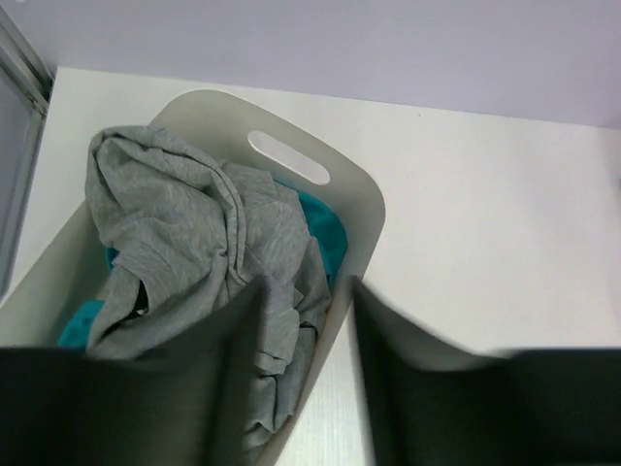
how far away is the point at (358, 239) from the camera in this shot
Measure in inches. Looking through the camera, the point at (358, 239) is about 13.7in away.
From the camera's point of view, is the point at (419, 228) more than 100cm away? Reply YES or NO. NO
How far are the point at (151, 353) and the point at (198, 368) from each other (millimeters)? In the real scene, the point at (151, 353) and the point at (198, 368) are separated by 18mm, point to point.
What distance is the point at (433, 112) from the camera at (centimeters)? Measured from the camera, the point at (433, 112) is 48.5cm away.
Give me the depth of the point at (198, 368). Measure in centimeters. From where the picture was taken, the point at (198, 368) is about 6.2cm away.
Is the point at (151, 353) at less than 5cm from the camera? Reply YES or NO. NO
